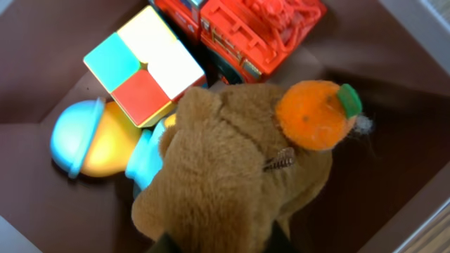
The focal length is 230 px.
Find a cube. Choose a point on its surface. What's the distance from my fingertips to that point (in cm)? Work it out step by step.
Where the fingertips would meet: at (223, 207), depth ≈ 9.5 cm
Cube: at (145, 104), depth ≈ 12.9 cm
Forward = object depth - fingertip depth = 12.9 - 9.5 = 3.4 cm
Right of the fingertips ≈ -4.4 cm
Down from the fingertips ≈ -4.7 cm
Distance = √(forward² + right² + down²) = √(3.4² + (-4.4)² + (-4.7)²) = 7.3 cm
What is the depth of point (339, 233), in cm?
12.1
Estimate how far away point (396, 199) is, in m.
0.109
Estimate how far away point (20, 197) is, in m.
0.124
